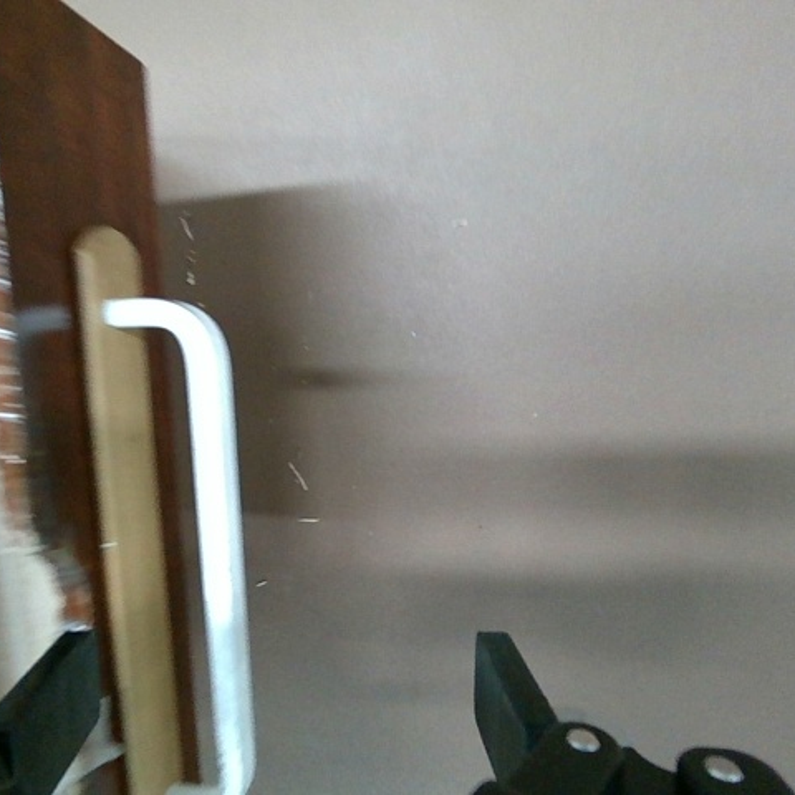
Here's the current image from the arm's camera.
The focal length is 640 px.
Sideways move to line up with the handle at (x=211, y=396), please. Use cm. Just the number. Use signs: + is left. 2.2
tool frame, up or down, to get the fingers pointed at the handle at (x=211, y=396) up
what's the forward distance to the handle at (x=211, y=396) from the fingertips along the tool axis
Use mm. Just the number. 17
